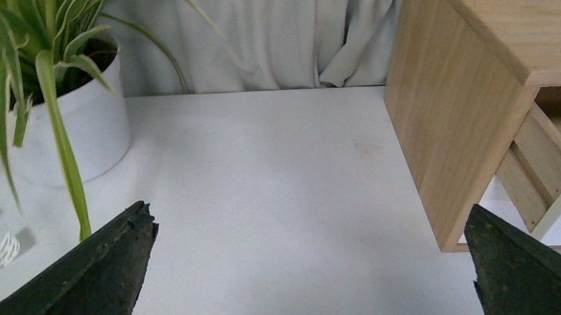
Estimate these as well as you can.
1. How far does the hand need to go straight ahead to be even with the drawer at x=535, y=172?
approx. 0.132 m
2. Would lining up on the drawer mean heading right?
yes
